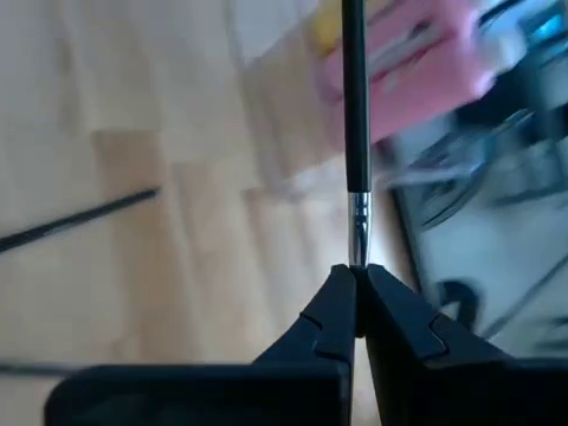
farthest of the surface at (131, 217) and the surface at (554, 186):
The surface at (554, 186)
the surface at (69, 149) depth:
0.220m
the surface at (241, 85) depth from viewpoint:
0.308m
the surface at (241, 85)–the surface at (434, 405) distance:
0.292m
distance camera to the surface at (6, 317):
0.188m
